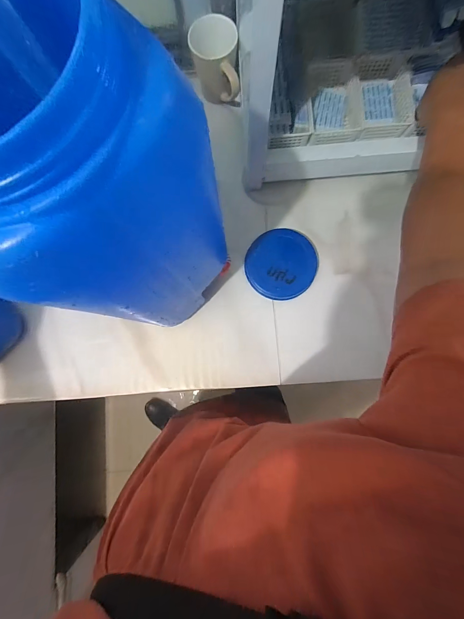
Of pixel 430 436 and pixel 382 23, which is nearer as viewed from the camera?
pixel 430 436

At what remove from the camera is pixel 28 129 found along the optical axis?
92 millimetres

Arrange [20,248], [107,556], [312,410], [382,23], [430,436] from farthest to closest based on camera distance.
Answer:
[312,410] → [382,23] → [107,556] → [430,436] → [20,248]

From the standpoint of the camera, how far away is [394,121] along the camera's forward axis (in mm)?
446

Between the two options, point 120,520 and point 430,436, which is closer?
point 430,436

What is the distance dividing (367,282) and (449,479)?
1.242 feet

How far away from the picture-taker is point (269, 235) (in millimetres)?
485

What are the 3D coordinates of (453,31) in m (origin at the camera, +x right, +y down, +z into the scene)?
(0.338, -0.425, 0.424)

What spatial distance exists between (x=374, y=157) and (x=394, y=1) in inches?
10.01

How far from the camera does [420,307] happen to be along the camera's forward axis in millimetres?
235

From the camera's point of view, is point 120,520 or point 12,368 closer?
point 120,520

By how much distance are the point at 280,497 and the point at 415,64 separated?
0.64 meters

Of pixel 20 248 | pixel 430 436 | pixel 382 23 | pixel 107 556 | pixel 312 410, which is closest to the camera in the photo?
pixel 20 248

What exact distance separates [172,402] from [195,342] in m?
0.91

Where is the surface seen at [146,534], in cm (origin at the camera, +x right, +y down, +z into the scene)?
(-9.2, 24.0, 30.9)

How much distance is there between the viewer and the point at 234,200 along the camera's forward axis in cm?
51.5

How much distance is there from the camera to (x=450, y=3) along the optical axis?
39.1 cm

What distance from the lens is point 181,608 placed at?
0.690ft

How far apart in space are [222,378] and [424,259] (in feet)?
1.13

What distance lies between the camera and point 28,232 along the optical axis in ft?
0.40

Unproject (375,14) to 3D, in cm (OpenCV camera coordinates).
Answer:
(23.2, -47.8, 44.9)

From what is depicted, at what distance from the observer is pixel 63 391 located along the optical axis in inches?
19.69

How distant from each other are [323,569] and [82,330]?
0.49 meters
